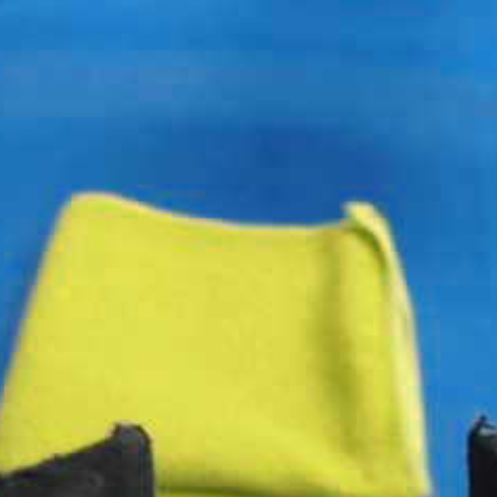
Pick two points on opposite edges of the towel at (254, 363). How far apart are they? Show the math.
True span: about 14.6 cm
Opposite edges: (10, 356), (421, 369)
Span in pixels = sqrt((421 - 10)^2 + (369 - 356)^2) = 411 px
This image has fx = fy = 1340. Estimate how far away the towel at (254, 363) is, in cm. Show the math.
Depth = focal length * true span / span in pixels = 1340 * 14.6 / 411 = 47.6 cm
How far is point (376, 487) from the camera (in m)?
0.440
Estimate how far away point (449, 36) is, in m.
0.711
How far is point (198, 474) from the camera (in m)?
0.443
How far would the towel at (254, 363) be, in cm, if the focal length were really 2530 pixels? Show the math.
Depth = focal length * true span / span in pixels = 2530 * 14.6 / 411 = 89.9 cm
